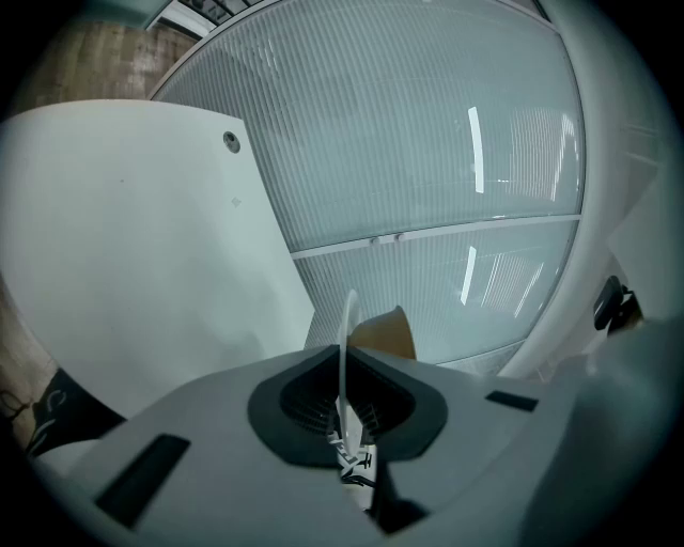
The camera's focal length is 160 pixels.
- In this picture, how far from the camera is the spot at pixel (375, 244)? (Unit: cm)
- 62.6 cm
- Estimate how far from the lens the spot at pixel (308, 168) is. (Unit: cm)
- 51.1 cm
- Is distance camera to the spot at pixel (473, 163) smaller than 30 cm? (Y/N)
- N
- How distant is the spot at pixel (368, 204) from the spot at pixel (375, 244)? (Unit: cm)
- 15.6 cm
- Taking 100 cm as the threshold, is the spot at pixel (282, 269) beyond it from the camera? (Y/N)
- N
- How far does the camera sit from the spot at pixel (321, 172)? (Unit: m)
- 0.518 m
